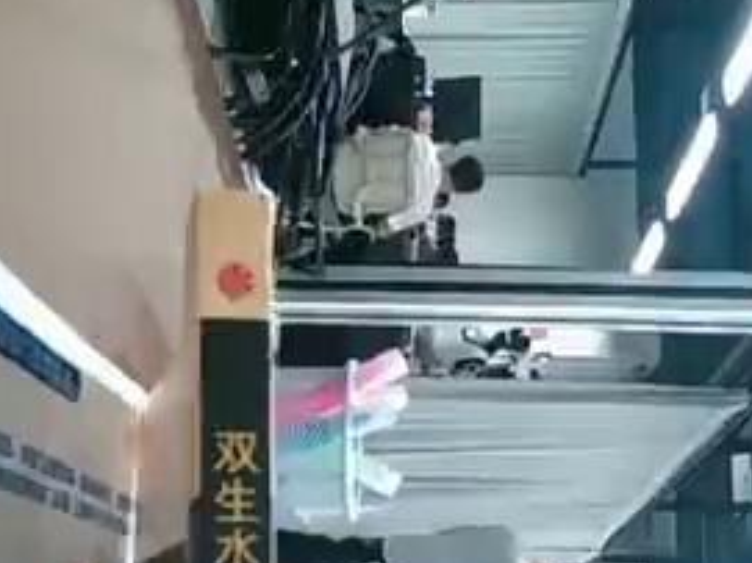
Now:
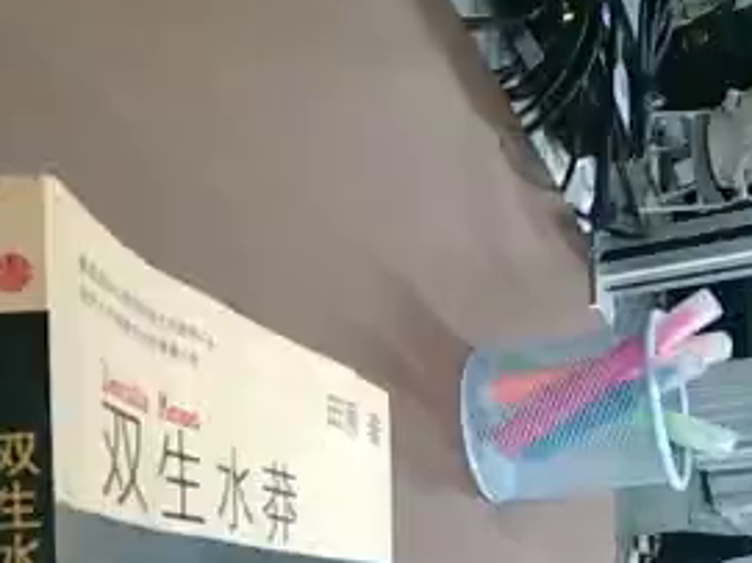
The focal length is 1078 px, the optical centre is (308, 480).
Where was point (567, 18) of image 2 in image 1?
[292, 64]
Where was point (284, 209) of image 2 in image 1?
[69, 220]
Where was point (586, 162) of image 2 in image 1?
[272, 191]
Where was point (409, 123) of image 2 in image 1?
[162, 143]
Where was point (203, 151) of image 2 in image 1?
[18, 157]
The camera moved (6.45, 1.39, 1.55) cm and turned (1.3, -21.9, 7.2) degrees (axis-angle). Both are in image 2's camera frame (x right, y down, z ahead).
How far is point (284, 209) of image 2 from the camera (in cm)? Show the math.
Same point in image 1: (69, 220)
Lens distortion: small
Without the rotation = (69, 220) rotated by (-1.3, 21.9, -7.2) degrees = (457, 255)
Parallax in x = 457 - 284 = 173 px
Pixels from centre = 457 - 308 = 149 px
Depth = (focal length × move right - pixels from centre × move ahead) / parallax = (1078 × 6.45 - 149 × 1.55) / 173 = (6953.1 - 230.95) / 173 = 6722.15 / 173 = 38.9 cm
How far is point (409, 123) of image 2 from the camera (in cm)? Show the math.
Same point in image 1: (162, 143)
Lens distortion: small
Without the rotation = (162, 143) rotated by (-1.3, 21.9, -7.2) degrees = (538, 160)
Parallax in x = 538 - 409 = 129 px
Pixels from centre = 538 - 308 = 230 px
Depth = (focal length × move right - pixels from centre × move ahead) / parallax = (1078 × 6.45 - 230 × 1.55) / 129 = (6953.1 - 356.5) / 129 = 6596.6 / 129 = 51.1 cm
